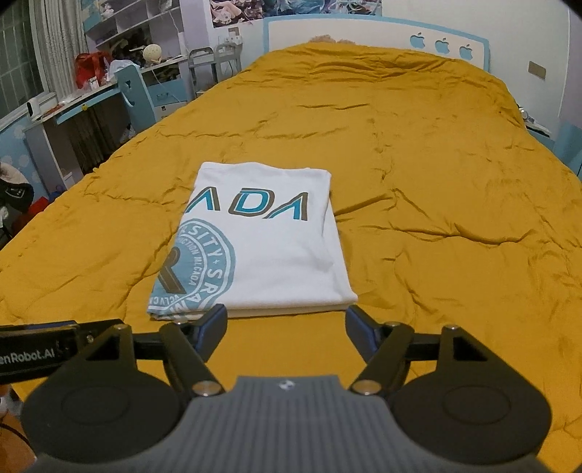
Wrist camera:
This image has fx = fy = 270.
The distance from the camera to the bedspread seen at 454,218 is 41.4 cm.
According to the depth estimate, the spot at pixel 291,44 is 166.0 cm from the camera.
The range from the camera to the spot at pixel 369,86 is 119.7 cm.
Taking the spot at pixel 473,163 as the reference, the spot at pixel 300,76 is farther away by 73.4 cm.
